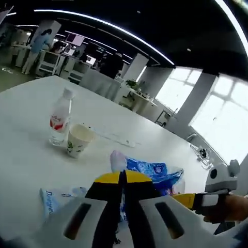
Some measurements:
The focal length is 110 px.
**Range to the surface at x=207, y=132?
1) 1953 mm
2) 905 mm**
1

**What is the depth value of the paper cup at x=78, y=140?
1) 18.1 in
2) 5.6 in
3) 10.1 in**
3

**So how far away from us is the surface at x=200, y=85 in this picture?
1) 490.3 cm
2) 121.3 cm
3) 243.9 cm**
3

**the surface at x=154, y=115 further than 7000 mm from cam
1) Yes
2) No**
2

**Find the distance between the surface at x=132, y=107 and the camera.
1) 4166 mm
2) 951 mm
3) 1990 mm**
1

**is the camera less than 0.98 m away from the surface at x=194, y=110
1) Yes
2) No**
2

